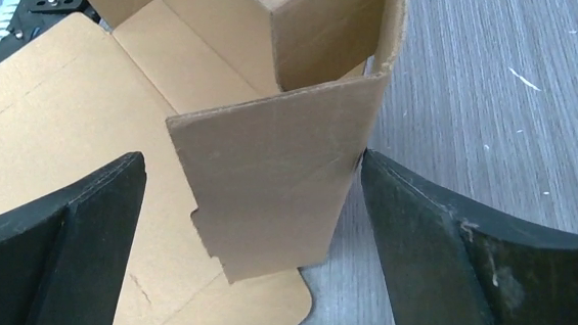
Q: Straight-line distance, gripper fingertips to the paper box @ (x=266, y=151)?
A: Approx. 2.3 centimeters
